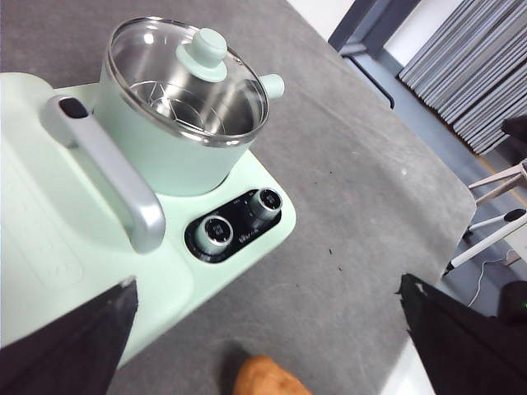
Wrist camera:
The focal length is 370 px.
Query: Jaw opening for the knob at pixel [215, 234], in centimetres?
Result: About 3.3 centimetres.
